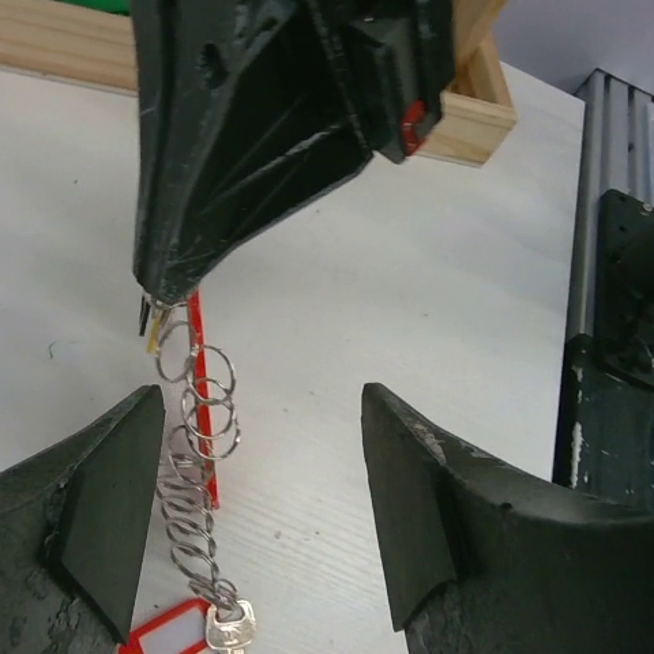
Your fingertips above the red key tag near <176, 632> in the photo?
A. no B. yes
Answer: B
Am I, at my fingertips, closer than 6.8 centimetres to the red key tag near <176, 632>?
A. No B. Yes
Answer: A
